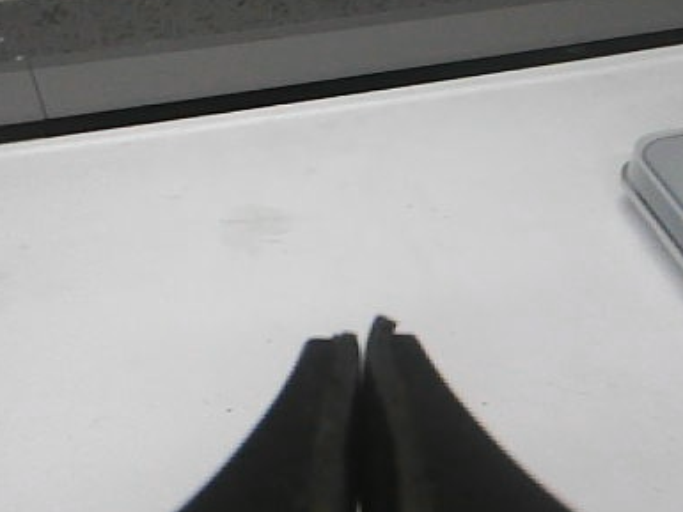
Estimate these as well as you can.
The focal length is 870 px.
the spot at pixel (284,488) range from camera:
3 inches.
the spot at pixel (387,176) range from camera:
20 inches.
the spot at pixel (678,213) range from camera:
16 inches.
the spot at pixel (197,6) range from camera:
20 inches.
